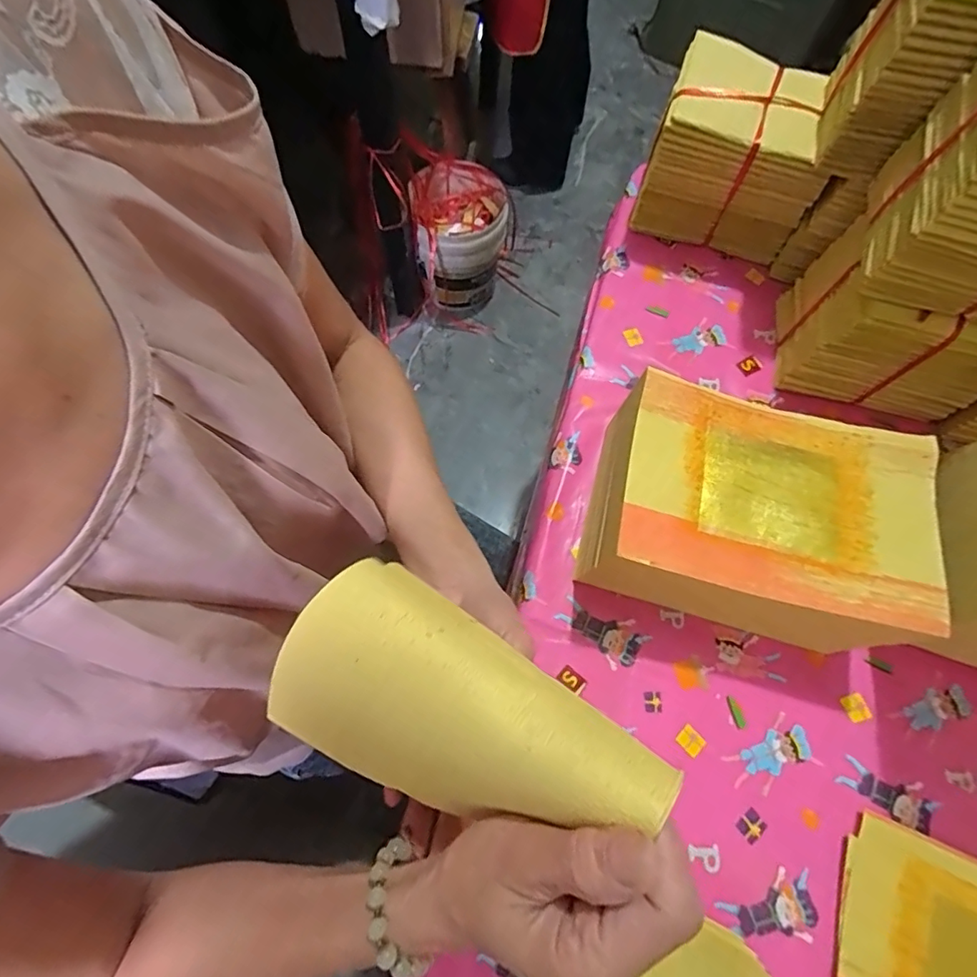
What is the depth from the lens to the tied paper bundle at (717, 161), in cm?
55.8
